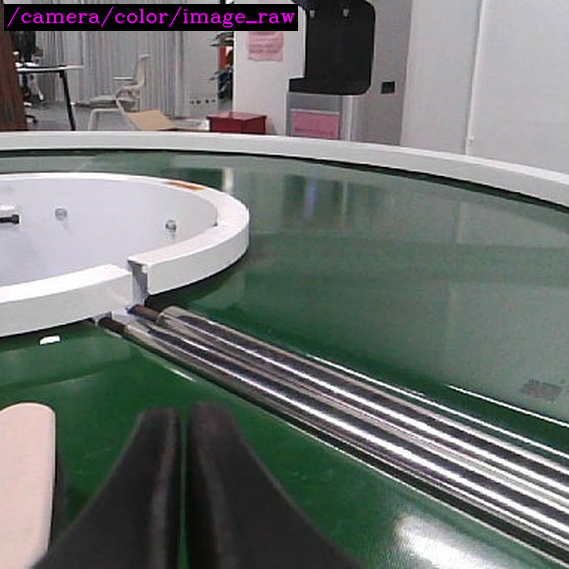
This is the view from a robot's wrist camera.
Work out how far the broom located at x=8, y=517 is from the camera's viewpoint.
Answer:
12.4 inches
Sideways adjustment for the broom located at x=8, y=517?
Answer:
left by 2.8 inches
